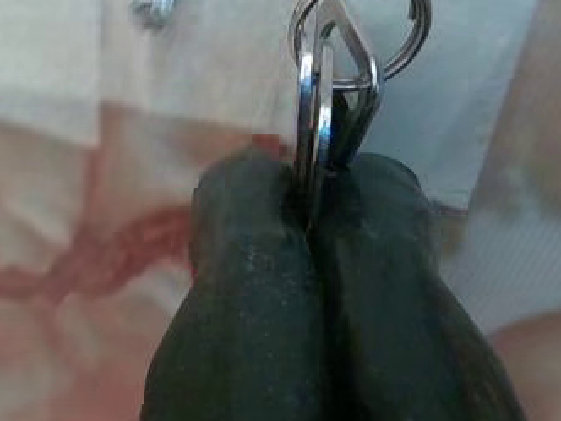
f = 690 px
[request] Say the depth of pixel (389, 186). Tell me briefly.
[reply] 103 mm, roughly.
[request] Distance from camera: which is greater, pixel (48, 218) or pixel (342, 181)? Tell me briefly.
[reply] The more distant is pixel (48, 218).
[request] From the camera, how far is pixel (127, 237)? Tell me briefly.
[reply] It's roughly 138 mm from the lens.
[request] Pixel (313, 315) — depth? Tell me briefly.
[reply] Estimated at 68 mm.
[request] What's the camera depth reading for pixel (526, 41)? Tell me briefly.
[reply] It's 97 mm away.
[request] Would you say pixel (262, 70) lies more than 200 mm from where the camera is? True or false?
[reply] false
[request] Judging from the image, how far is pixel (526, 41) from pixel (313, 315)? Tell me briefly.
[reply] I get 55 mm.
